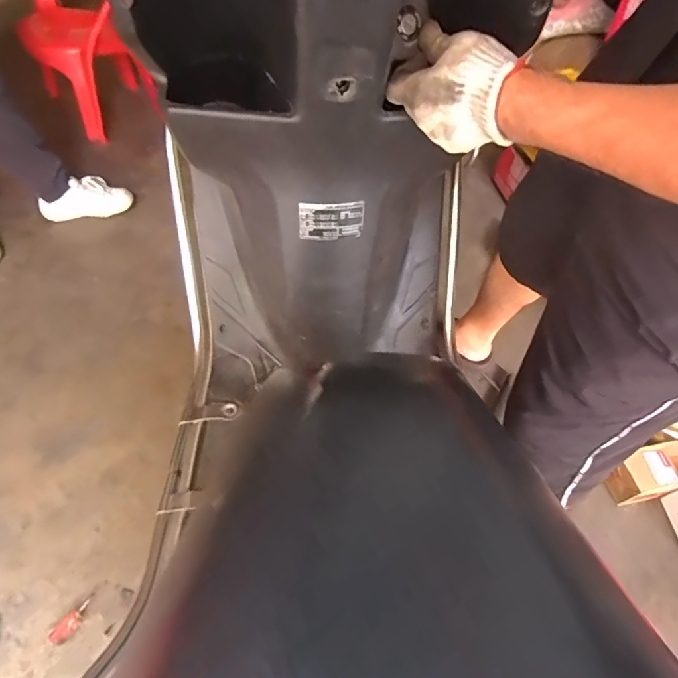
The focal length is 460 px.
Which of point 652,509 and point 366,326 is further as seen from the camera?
point 652,509

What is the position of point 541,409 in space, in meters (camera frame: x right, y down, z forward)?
(0.230, 0.080, 0.517)

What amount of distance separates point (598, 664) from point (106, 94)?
2107 millimetres

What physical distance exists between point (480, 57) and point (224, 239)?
1.605ft

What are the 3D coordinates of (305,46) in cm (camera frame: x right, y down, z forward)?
(-2.8, -24.5, 38.1)

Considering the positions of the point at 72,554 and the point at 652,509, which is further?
the point at 652,509

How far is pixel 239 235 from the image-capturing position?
2.280 feet

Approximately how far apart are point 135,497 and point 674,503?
1.146 m

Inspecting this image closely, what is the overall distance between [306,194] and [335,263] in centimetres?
10.8

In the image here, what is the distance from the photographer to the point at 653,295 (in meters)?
0.385

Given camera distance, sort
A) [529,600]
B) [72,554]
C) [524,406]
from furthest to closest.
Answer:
1. [72,554]
2. [524,406]
3. [529,600]

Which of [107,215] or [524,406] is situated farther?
[107,215]

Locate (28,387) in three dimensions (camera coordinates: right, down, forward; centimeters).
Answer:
(-72.8, 11.4, 106.6)

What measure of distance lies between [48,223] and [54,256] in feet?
0.487

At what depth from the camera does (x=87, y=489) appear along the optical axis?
951mm

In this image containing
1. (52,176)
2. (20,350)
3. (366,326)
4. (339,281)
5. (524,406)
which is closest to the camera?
(524,406)

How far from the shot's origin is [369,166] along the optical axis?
21.06 inches

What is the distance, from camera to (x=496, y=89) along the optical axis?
0.386 meters

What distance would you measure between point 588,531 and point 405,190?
0.873 metres

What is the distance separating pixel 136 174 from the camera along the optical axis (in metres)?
1.851

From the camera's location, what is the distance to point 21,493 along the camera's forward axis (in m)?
0.953

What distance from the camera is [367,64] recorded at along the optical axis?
396 mm

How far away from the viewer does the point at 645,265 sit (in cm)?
38.6
